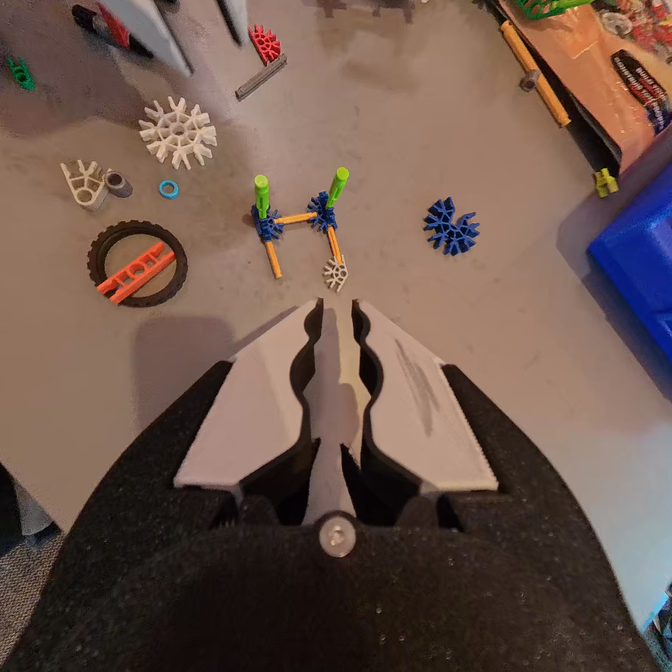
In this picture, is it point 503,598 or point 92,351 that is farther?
point 92,351

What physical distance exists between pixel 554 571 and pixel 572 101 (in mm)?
327

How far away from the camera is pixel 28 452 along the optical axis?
0.150 meters

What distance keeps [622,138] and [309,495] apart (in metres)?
0.322

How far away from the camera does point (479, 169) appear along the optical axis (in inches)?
8.61

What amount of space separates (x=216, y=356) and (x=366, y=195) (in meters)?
0.134

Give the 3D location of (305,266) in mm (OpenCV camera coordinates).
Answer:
(-18, -41, 187)

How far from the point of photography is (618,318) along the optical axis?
0.766ft

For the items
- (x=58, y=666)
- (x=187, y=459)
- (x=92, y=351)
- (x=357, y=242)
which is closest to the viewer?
(x=58, y=666)

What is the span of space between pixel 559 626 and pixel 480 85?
29.5 centimetres

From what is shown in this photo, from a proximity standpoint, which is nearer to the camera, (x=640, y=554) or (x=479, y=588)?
(x=479, y=588)

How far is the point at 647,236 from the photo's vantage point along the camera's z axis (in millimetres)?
181

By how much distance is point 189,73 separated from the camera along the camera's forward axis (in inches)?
5.20

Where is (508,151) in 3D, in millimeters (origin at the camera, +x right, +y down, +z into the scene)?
(124, -133, 225)

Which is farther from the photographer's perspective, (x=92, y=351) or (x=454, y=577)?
(x=92, y=351)

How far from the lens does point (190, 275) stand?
0.173 m

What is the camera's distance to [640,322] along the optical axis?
0.237 metres

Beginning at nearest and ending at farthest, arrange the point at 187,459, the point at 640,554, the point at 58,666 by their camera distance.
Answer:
the point at 58,666, the point at 187,459, the point at 640,554

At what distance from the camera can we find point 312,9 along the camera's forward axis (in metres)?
0.201

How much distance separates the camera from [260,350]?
3.97 inches

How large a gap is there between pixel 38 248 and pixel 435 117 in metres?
0.248

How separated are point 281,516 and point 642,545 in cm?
25.7

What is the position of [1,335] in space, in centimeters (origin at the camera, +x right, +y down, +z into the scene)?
(-16.0, 0.0, 15.2)
